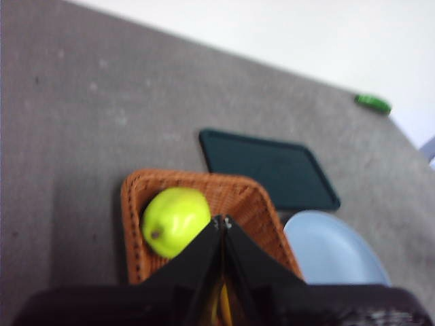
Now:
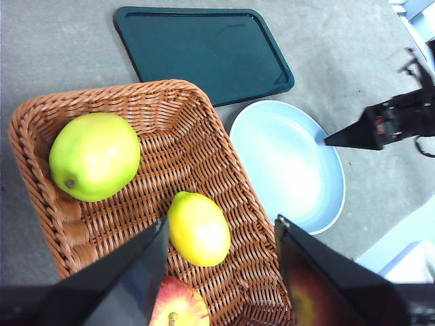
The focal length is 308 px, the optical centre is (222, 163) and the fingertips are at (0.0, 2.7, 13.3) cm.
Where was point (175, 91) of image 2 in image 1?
[241, 186]
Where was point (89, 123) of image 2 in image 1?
[179, 192]
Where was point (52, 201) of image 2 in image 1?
[141, 244]
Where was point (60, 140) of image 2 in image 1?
[156, 200]
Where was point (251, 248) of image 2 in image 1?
out of view
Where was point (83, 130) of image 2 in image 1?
[175, 195]
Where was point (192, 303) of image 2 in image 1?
out of view
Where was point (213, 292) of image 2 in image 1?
out of view
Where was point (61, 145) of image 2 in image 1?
[157, 203]
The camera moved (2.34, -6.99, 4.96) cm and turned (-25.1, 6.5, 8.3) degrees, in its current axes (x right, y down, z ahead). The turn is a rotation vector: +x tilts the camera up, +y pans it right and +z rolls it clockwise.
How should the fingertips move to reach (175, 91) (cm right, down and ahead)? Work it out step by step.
Match in image 1: (241, 186)
Lens distortion: small
With the camera's turn undone = (241, 186) rotated by (25.1, -6.5, -8.3) degrees = (199, 46)
Shift in y = 46 - 91 = -45 px
Pixels from centre = 46 - 163 = -117 px
Depth = (focal length · move down - pixels from centre · move ahead) / shift = (308 · (-6.99) - (-117) · 4.96) / (-45) = (-2152.92 - (-580.32)) / (-45) = -1572.6 / (-45) = 34.9 cm
Right of the camera = (x - centre x) · depth / focal length = (175 - 222) · 34.9 / 308 = -5.3 cm
Down from the camera = (y - centre y) · depth / focal length = (91 - 163) · 34.9 / 308 = -8.2 cm
From the fingertips = (right, down, depth) - fingertips = (-5.3, -8.2, 34.9) - (0.0, 2.7, 13.3) = (-5.3, -10.9, 21.6) cm
Between the fingers? no
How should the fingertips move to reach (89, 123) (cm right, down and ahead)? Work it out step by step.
Match in image 1: (179, 192)
Lens distortion: small
With the camera's turn undone = (179, 192) rotated by (25.1, -6.5, -8.3) degrees = (134, 61)
Shift in y = 61 - 123 = -62 px
Pixels from centre = 61 - 163 = -102 px
Depth = (focal length · move down - pixels from centre · move ahead) / shift = (308 · (-6.99) - (-102) · 4.96) / (-62) = (-2152.92 - (-505.92)) / (-62) = -1647 / (-62) = 26.6 cm
Right of the camera = (x - centre x) · depth / focal length = (89 - 222) · 26.6 / 308 = -11.5 cm
Down from the camera = (y - centre y) · depth / focal length = (123 - 163) · 26.6 / 308 = -3.5 cm
From the fingertips = (right, down, depth) - fingertips = (-11.5, -3.5, 26.6) - (0.0, 2.7, 13.3) = (-11.5, -6.2, 13.3) cm
Between the fingers? no
